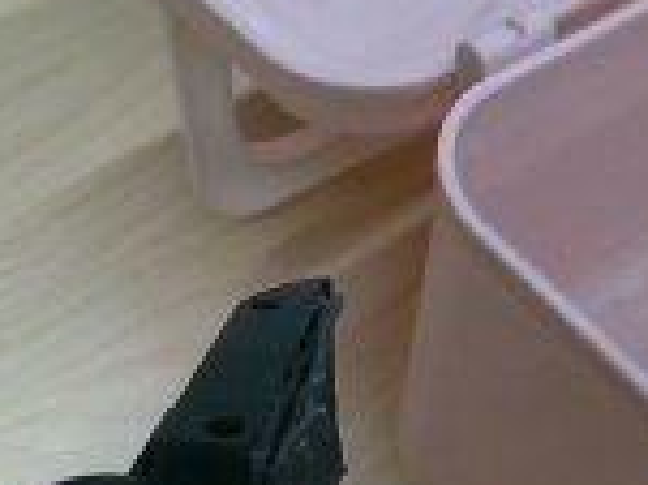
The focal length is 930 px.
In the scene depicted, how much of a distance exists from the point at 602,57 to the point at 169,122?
0.18 m

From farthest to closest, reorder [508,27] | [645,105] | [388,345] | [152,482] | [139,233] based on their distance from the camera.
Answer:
[139,233] > [388,345] > [645,105] > [508,27] > [152,482]

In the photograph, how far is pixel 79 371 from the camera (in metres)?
0.28

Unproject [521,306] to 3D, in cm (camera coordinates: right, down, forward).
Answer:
(3.4, 1.1, 15.5)

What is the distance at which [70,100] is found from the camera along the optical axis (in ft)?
1.11

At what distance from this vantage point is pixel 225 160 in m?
0.27

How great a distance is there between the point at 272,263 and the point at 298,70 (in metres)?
0.12

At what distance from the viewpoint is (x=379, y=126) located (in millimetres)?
192

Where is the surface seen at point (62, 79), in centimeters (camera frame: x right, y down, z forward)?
(-9.0, -5.7, 34.6)

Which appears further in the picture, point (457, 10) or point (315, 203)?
point (315, 203)

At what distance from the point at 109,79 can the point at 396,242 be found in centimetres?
12.1

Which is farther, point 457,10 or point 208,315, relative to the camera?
point 208,315

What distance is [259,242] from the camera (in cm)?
30.7

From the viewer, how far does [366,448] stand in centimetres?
26.4

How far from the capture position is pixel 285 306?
100mm

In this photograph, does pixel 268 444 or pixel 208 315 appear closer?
pixel 268 444

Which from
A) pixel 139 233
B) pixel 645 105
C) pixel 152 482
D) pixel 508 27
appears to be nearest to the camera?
pixel 152 482

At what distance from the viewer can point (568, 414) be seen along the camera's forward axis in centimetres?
16.0

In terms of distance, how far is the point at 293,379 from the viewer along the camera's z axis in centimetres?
8.7

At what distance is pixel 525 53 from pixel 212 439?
126 millimetres

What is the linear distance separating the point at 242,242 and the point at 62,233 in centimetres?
5.6

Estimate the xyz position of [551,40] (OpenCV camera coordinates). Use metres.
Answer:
(0.045, -0.040, 0.183)

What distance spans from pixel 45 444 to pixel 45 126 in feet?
0.39
